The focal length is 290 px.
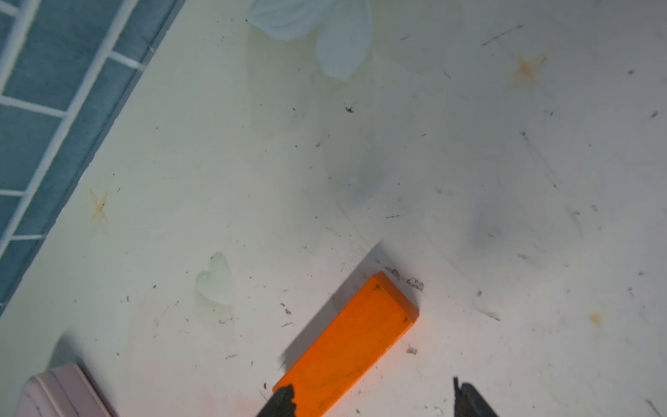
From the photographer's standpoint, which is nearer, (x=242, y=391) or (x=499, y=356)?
(x=499, y=356)

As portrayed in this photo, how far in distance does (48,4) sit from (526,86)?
28.3cm

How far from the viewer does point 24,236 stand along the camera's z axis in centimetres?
34.1

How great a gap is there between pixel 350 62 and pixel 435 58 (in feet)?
0.151

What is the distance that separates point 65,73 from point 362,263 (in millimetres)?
263

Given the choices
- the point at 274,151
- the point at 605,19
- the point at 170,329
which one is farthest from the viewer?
the point at 170,329

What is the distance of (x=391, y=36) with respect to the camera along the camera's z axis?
152 millimetres

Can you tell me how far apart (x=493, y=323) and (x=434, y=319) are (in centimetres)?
2.6

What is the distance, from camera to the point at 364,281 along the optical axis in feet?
0.500

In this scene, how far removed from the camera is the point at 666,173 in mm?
95

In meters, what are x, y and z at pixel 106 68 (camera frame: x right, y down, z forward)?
(-0.175, -0.101, 0.259)

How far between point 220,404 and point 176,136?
0.180m

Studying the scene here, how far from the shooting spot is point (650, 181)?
0.097m

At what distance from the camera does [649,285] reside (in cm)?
9.5

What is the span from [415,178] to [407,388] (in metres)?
0.099

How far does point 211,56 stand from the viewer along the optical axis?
0.213m

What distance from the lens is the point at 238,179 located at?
199 mm

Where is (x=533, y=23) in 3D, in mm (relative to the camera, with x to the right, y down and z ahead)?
(86, -74, 120)

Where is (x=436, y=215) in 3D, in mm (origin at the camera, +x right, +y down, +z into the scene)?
(50, 3, 135)

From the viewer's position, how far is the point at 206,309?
0.689 feet

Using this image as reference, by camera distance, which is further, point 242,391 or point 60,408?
point 60,408

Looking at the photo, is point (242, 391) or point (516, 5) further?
point (242, 391)

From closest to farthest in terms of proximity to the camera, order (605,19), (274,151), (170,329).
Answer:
1. (605,19)
2. (274,151)
3. (170,329)
